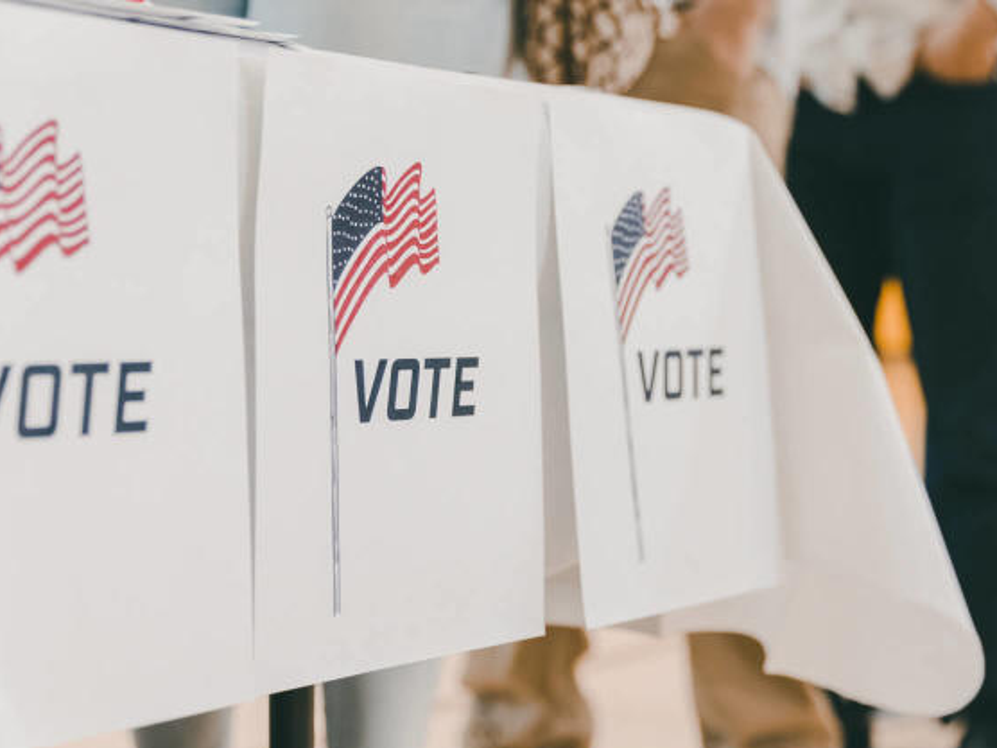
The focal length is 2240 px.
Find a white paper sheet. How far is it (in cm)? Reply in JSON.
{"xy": [395, 368], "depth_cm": 195.7}
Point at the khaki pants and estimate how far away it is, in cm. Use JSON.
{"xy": [728, 675], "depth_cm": 283.1}
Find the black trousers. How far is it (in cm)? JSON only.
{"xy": [960, 305], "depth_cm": 318.1}
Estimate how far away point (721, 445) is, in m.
2.218
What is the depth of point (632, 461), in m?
2.124
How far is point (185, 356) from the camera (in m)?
1.841
